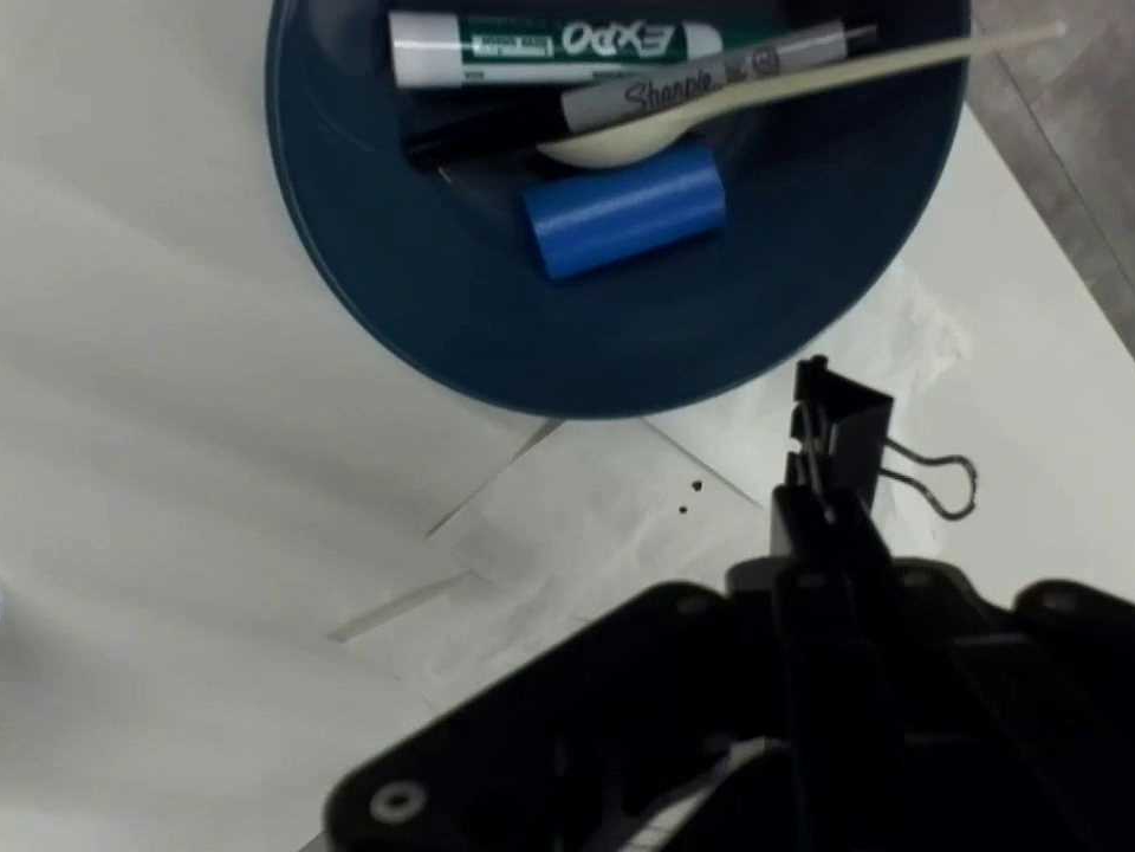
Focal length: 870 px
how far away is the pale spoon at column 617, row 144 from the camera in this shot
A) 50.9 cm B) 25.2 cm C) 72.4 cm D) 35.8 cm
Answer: B
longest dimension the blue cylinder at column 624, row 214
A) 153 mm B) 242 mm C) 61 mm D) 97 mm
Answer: C
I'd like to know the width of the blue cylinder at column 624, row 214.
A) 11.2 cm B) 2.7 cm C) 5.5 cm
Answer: B
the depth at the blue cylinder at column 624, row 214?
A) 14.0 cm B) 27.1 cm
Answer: B
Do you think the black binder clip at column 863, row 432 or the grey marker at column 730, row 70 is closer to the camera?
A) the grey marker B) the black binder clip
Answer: B
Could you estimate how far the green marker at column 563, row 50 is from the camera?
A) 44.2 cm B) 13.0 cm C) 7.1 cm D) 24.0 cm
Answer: D
